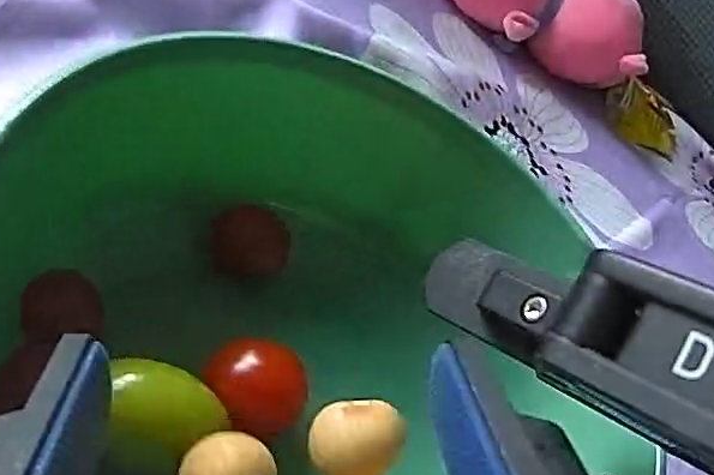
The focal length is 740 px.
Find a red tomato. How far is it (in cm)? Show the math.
Position in the image: (257, 386)
Edge pixels: (233, 340), (290, 430)
Apparent span = √((290 - 233)² + (430 - 340)²) = 107 px
Actual span ≈ 3.3 cm
Distance from the camera = focal length · actual span / apparent span = 740 · 3.3 / 107 = 22.8 cm
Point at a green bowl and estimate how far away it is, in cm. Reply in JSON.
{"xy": [159, 104], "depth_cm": 22.9}
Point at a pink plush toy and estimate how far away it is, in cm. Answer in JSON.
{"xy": [543, 2], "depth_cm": 51.6}
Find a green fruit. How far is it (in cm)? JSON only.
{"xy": [165, 425], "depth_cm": 18.8}
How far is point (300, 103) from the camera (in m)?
0.255
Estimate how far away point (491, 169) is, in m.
0.255
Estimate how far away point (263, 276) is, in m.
0.264
